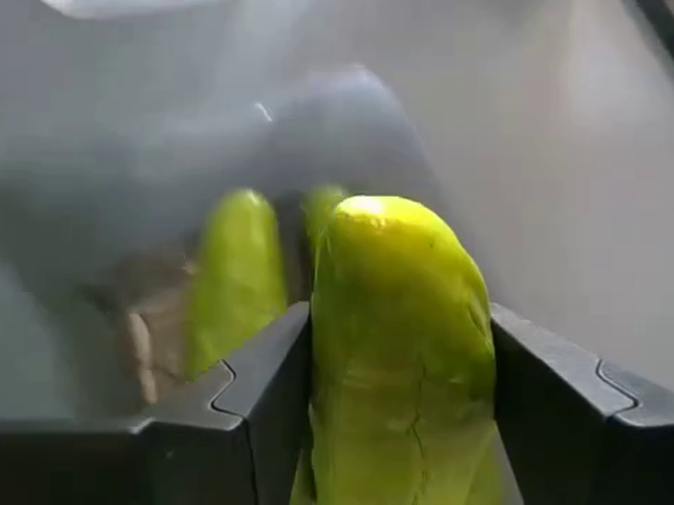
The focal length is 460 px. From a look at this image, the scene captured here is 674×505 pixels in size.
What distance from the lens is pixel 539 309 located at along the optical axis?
251 mm

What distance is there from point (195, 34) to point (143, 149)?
0.080 m

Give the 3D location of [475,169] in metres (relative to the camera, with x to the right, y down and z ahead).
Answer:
(0.085, -0.051, 0.276)

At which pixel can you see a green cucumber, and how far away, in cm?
(400,337), 8.2 cm

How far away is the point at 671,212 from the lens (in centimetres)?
29.7

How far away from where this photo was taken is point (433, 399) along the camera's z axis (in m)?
0.085

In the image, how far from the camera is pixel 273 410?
72mm

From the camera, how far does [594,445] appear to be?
6.0 centimetres

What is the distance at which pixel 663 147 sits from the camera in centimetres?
31.6

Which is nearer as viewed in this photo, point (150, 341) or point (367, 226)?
point (367, 226)

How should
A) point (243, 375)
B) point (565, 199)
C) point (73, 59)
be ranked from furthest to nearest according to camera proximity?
point (565, 199)
point (73, 59)
point (243, 375)

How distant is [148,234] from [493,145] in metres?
0.208

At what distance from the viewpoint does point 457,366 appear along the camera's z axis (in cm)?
8.3

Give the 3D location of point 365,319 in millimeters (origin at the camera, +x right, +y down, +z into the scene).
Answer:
(5, 12, 82)

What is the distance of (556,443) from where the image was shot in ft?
0.226

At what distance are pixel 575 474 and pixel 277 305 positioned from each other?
0.427 ft

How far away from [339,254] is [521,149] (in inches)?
9.69

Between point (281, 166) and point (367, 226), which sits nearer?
point (367, 226)
